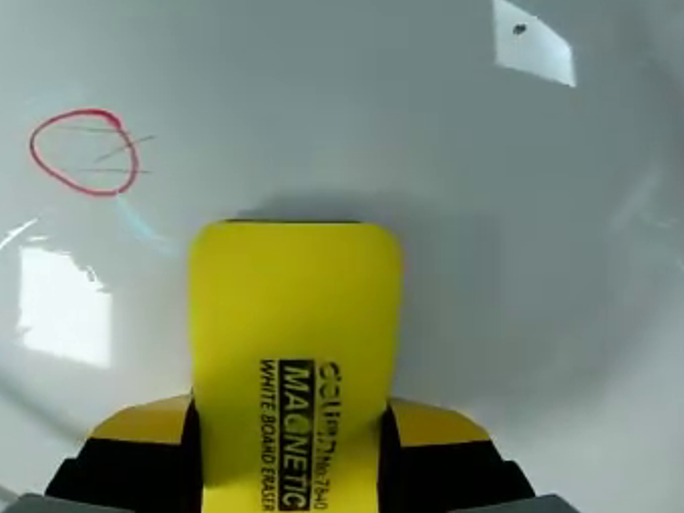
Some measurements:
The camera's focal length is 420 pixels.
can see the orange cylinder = false
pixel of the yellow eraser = (296,381)
